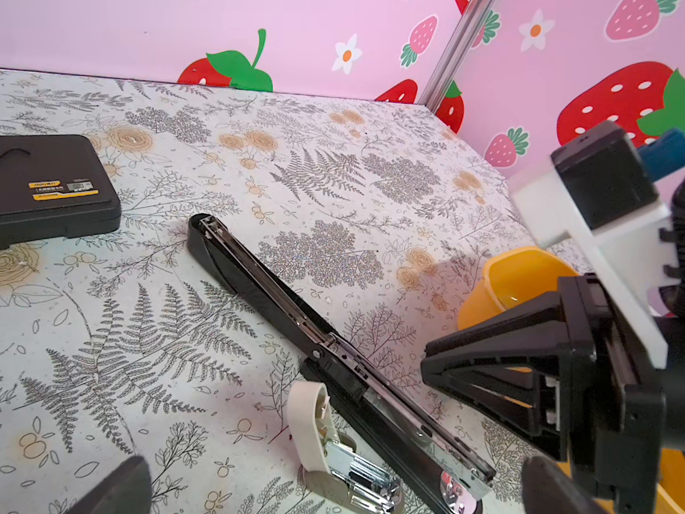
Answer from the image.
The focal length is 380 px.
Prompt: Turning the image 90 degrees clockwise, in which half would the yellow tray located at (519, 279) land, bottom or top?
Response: bottom

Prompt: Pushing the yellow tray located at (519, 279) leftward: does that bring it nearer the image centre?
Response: yes

